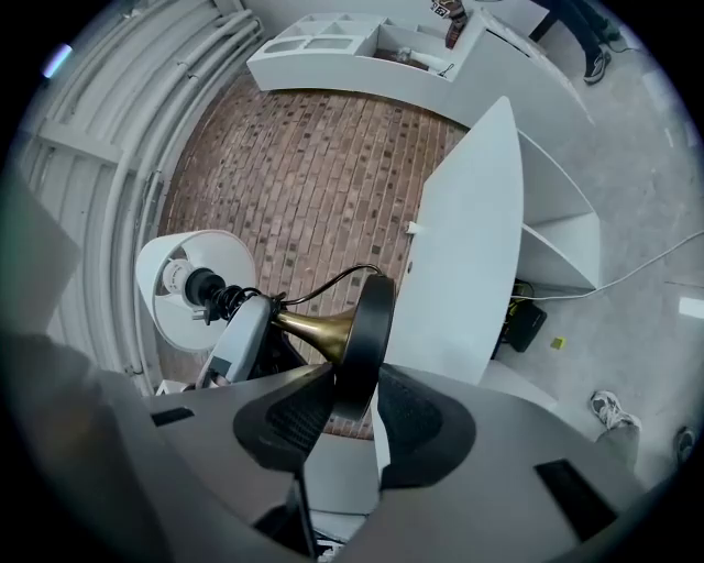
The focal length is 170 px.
Would you say the base disc at pixel 363,330 or point 289,211 is farther from the camera?
Point 289,211
Would you say point 322,300 or point 461,372 is farther from the camera?
Point 322,300
Would you say point 492,240 or point 444,157 is farther from the camera?
Point 444,157
